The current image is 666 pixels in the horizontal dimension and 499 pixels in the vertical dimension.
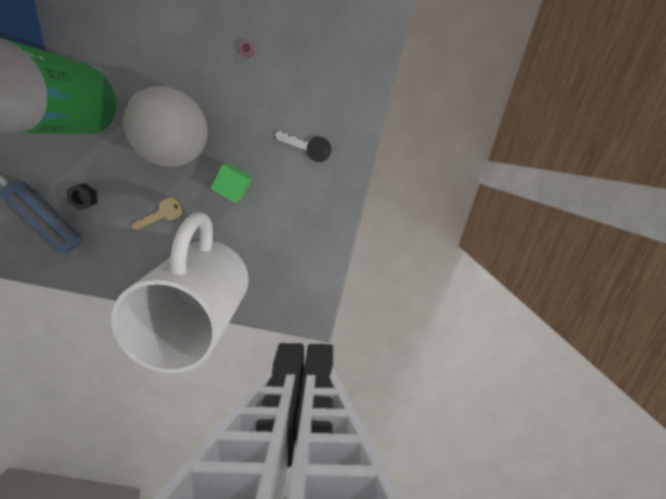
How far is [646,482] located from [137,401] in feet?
5.616

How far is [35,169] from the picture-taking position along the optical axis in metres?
0.305

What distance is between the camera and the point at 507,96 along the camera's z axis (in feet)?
2.795

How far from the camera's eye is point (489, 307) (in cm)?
101.9

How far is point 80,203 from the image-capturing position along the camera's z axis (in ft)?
1.010

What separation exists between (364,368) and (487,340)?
372 mm

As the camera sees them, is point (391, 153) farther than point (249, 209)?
Yes

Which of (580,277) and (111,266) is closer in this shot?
(111,266)

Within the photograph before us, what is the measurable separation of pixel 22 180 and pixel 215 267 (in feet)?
0.632

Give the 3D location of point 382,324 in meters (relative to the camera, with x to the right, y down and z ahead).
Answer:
(0.144, 0.219, 1.038)

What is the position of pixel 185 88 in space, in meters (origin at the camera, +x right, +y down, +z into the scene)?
(-0.118, -0.128, 0.285)

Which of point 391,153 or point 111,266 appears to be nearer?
point 111,266

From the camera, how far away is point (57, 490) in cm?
116.9

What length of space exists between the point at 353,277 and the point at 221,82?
29.68 inches

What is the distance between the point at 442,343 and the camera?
1055mm

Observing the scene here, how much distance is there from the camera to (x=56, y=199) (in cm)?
31.2

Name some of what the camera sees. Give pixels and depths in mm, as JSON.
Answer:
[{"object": "block", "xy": [231, 182], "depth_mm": 290}, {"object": "nut", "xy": [242, 46], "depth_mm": 272}, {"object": "ball", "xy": [165, 126], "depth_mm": 242}, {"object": "key", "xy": [311, 146], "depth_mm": 294}, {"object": "mug", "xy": [171, 313], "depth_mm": 310}, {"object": "bottle", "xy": [55, 94], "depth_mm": 215}]

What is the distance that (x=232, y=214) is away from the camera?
0.316 m
